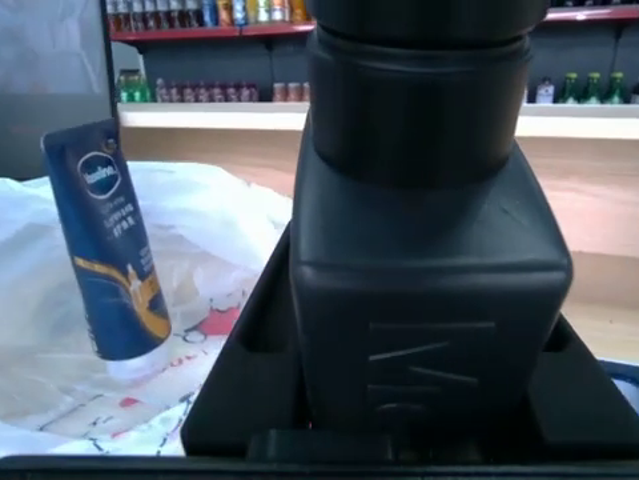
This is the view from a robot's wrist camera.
> Measure the shopping bag at x=13, y=240 to the blue tube at x=113, y=247, straight line.
[a] 2 inches
[b] 5 inches
[c] 1 inch
[d] 10 inches
[b] 5 inches
> So how far away from us is the shopping bag at x=13, y=240 in this picture?
[a] 83 inches
[b] 47 inches
[c] 15 inches
[d] 26 inches
[c] 15 inches
> depth check: point x=573, y=80 beyond the blue tube at x=113, y=247?
[a] No
[b] Yes
[b] Yes
